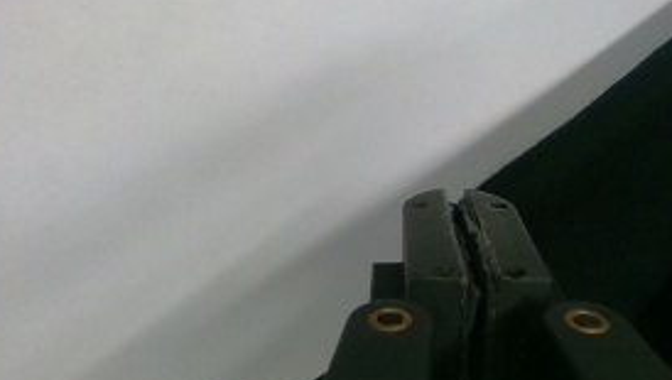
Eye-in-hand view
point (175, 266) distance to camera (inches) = 7.1
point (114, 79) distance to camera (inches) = 8.3
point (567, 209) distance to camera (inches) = 6.7
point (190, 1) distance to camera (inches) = 8.8
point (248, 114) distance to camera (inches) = 8.0
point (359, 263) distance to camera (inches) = 7.1
